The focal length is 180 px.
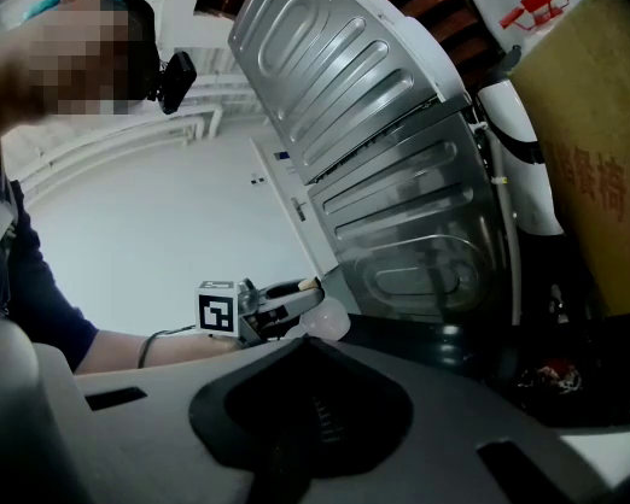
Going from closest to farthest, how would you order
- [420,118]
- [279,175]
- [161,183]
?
[420,118], [161,183], [279,175]

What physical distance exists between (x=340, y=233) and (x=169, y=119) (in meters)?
1.952

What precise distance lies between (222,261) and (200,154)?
1.196 meters

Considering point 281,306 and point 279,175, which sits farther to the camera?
point 279,175

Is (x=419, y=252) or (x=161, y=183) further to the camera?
(x=161, y=183)

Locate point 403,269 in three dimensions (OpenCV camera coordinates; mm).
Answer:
(250, 51, 488)

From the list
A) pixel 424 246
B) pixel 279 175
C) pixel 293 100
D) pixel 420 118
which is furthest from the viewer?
pixel 279 175

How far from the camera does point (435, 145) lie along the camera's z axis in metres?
0.299

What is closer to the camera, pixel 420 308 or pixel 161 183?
pixel 420 308

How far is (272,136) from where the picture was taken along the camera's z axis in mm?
2167

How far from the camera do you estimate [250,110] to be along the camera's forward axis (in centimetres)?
194.9

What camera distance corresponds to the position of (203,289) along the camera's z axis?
222mm

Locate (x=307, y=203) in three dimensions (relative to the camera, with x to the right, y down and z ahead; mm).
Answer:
(-103, -651, 2368)

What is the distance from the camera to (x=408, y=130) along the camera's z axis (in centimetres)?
31.8

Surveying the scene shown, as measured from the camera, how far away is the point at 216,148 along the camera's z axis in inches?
68.36

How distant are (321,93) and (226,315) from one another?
1.830 feet

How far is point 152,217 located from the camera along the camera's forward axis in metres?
1.334

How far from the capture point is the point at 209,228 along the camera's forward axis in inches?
64.61

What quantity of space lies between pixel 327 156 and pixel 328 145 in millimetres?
32

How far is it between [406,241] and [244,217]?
1.767m

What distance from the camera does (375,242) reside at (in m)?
0.516

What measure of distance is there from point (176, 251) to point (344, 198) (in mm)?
1662

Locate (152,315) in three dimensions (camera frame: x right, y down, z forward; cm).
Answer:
(-144.0, 58.3, 125.4)
